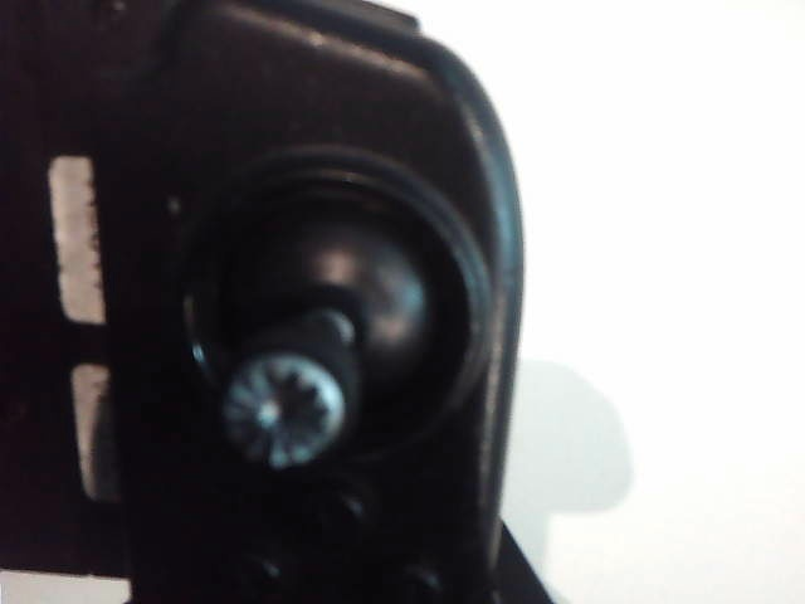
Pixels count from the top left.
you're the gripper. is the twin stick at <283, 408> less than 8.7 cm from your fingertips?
Yes
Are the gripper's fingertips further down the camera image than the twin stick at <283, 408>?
Yes
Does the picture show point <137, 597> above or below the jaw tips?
Below
